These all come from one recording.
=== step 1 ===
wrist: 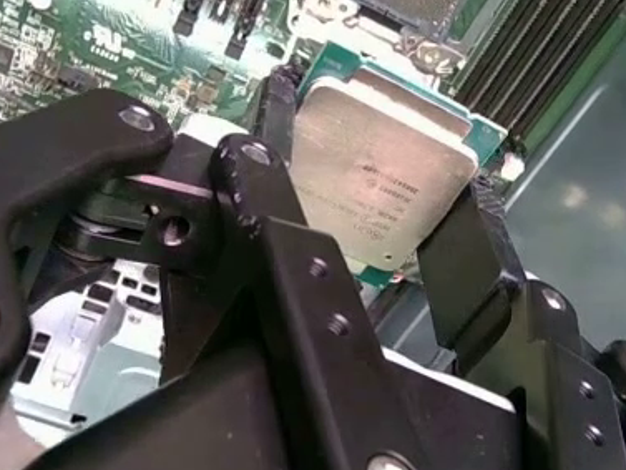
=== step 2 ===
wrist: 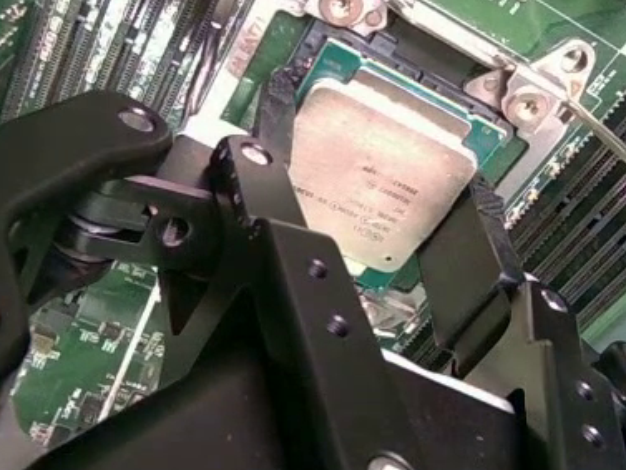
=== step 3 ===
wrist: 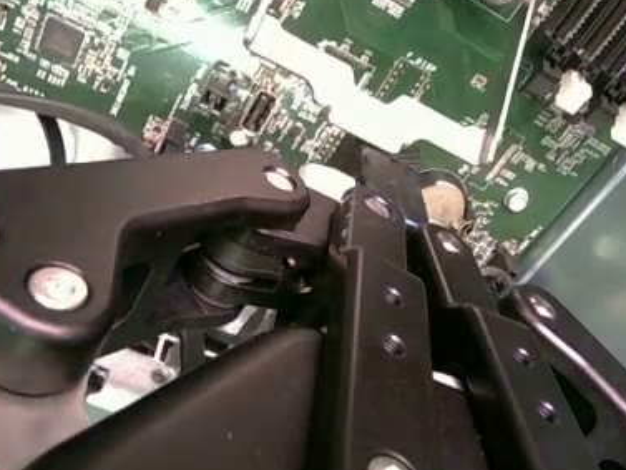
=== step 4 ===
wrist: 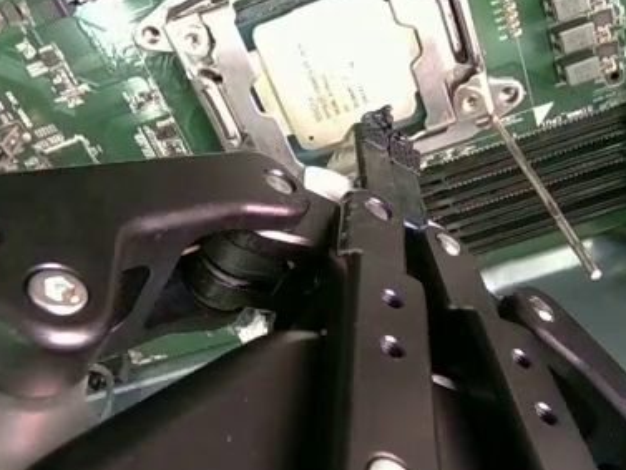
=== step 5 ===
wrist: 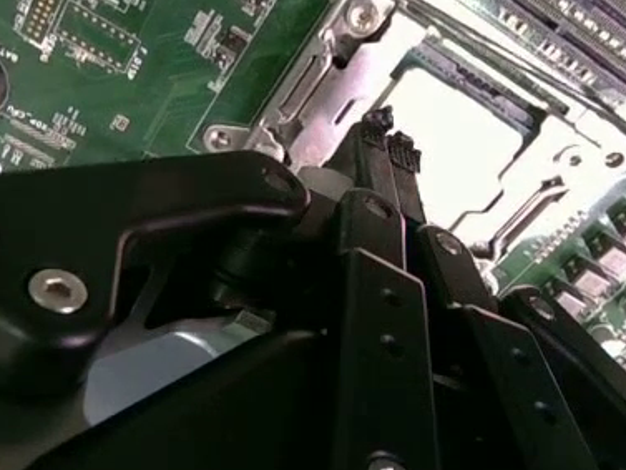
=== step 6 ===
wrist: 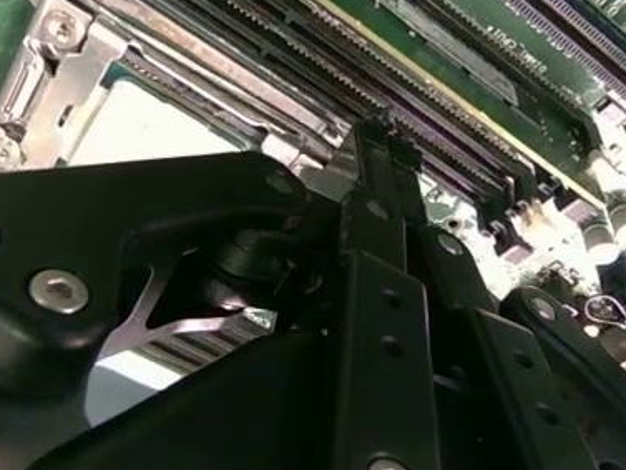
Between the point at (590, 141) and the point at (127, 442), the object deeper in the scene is the point at (590, 141).
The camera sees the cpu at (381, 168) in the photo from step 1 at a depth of 14 centimetres.
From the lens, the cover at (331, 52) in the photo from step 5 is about 16 centimetres away.
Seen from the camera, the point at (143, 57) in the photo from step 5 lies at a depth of 17 centimetres.
